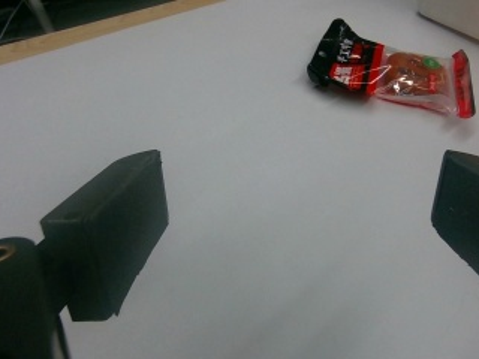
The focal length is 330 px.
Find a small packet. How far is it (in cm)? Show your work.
Position in the image: (410, 78)
Endpoints: (316, 49), (471, 84)
Span in the image = √((471 − 316)² + (84 − 49)²) = 159 px
Real span ≈ 15.2 cm
Depth = focal length × real span / span in the image = 330 × 15.2 / 159 = 31.5 cm
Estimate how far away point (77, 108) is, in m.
0.274
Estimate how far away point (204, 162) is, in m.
0.245
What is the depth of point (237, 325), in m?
0.174
